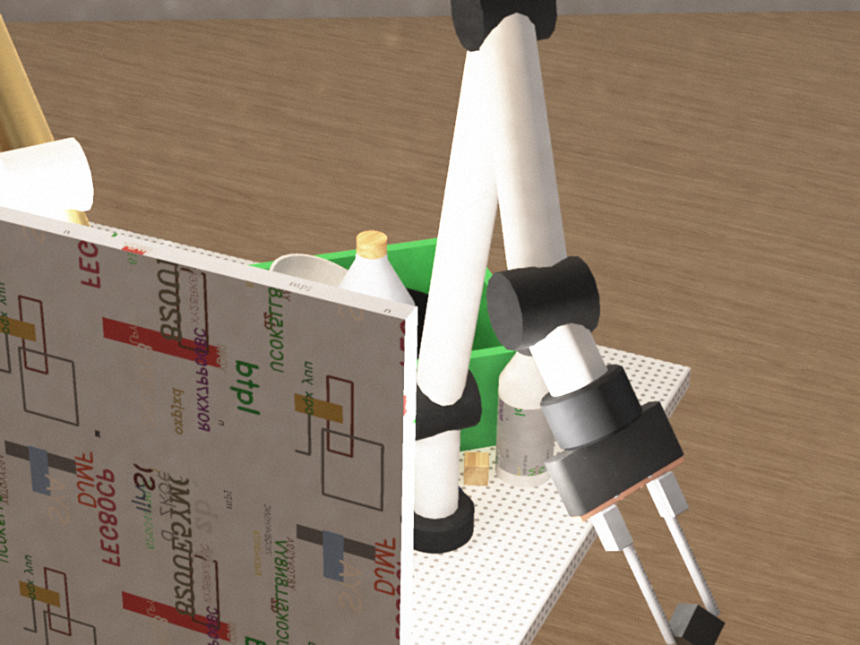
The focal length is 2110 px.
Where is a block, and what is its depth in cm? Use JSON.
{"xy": [695, 625], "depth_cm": 168.7}
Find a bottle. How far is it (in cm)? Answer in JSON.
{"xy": [522, 424], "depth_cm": 222.1}
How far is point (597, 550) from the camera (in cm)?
351.8
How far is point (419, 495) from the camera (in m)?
2.147
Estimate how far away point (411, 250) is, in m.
2.462
